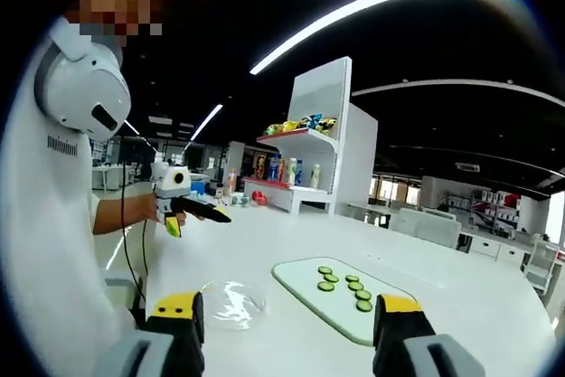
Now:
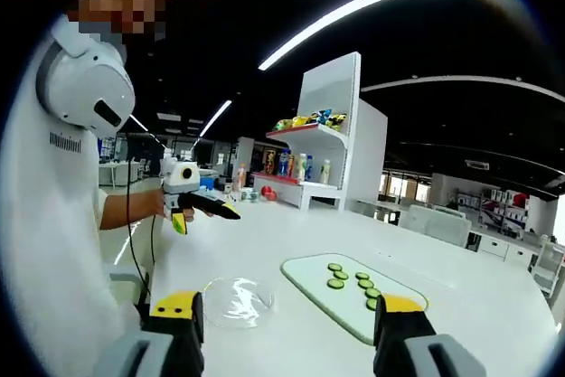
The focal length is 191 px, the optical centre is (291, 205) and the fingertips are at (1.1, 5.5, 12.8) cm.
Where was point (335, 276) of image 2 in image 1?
[326, 279]
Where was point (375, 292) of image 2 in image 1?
[365, 294]
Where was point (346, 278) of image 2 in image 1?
[336, 280]
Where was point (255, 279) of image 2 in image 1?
[246, 283]
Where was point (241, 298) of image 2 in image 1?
[232, 301]
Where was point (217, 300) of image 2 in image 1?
[210, 303]
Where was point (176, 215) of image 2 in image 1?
[170, 219]
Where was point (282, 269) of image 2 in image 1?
[273, 273]
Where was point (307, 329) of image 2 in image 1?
[299, 330]
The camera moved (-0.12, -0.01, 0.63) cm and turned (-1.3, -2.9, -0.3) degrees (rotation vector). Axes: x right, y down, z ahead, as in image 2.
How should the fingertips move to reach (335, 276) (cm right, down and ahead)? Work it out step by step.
Same point in image 1: (326, 279)
Lens distortion: small
With the camera's turn undone = (326, 279) rotated by (1.3, 2.9, 0.3) degrees = (335, 275)
Disparity in y = 275 - 276 = -1 px, too small to triangulate
Estimated depth: about 36.4 cm
Right of the camera: about 9.1 cm
Down from the camera: about 14.6 cm
Offset = (right, down, depth) - fingertips = (9.1, 14.6, 36.4) - (1.1, 5.5, 12.8) = (8.0, 9.1, 23.6) cm
Would closing now pinch that exact spot? no
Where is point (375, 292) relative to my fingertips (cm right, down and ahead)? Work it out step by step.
Same point in image 1: (365, 294)
Lens distortion: too large to triangulate
Estimated depth: about 30.1 cm
Right of the camera: about 15.6 cm
Down from the camera: about 16.1 cm
Offset = (right, down, depth) - fingertips = (15.6, 16.1, 30.1) - (1.1, 5.5, 12.8) = (14.5, 10.6, 17.3) cm
Would closing now pinch that exact spot? no
